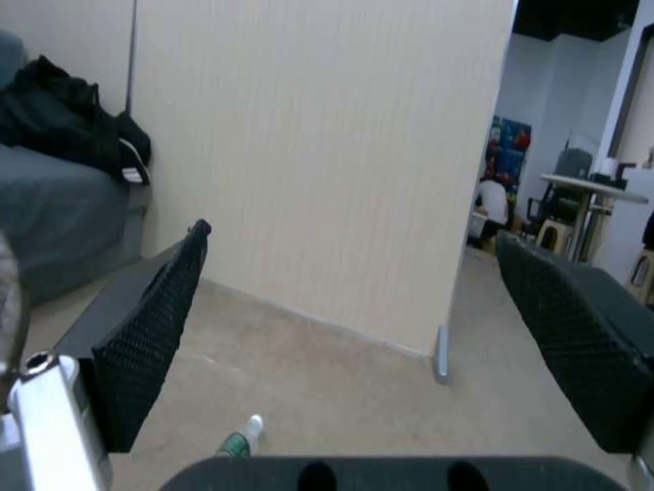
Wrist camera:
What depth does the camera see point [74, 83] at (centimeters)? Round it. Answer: ~112 centimeters
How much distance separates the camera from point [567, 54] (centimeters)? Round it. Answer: ~553 centimeters
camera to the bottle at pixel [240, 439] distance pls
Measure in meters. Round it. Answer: ~0.61 meters
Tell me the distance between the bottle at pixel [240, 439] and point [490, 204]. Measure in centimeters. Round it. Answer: ~443 centimeters
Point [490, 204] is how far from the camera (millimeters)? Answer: ~4333 millimeters
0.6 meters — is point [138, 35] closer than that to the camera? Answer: no
